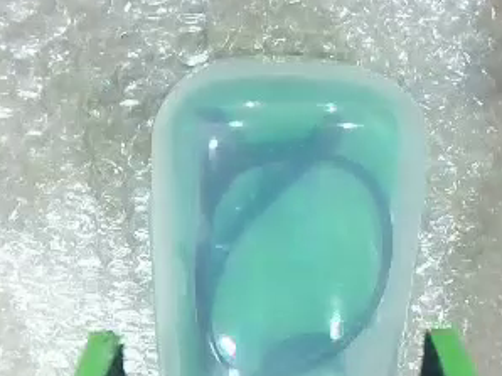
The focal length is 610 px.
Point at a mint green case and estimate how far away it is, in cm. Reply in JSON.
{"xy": [288, 166], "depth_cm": 13.2}
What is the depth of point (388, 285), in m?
0.151
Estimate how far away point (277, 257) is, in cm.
13.7
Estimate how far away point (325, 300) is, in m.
0.143
